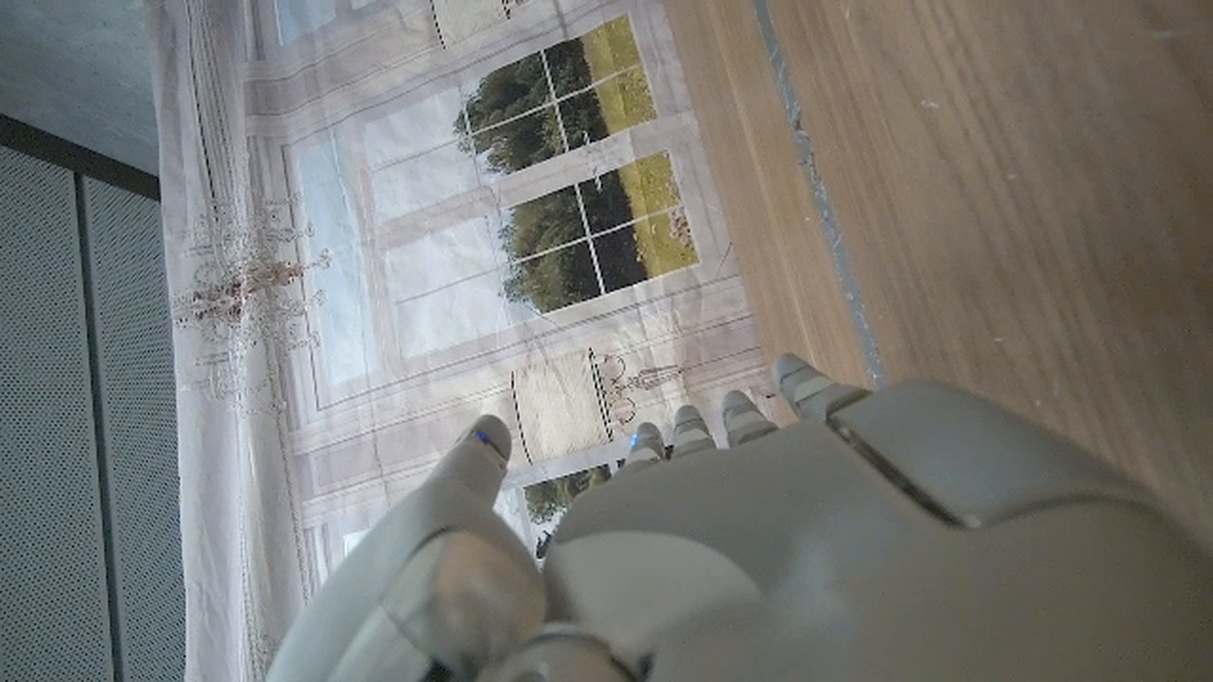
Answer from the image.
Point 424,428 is 43.5 centimeters above the table.
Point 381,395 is 49.0 centimeters above the table.
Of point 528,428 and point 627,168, point 627,168 is lower.
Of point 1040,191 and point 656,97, point 656,97 is higher.
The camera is 11.5 centimeters above the table.
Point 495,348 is 32.1 centimeters above the table.
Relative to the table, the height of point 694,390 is 8.8 centimeters.
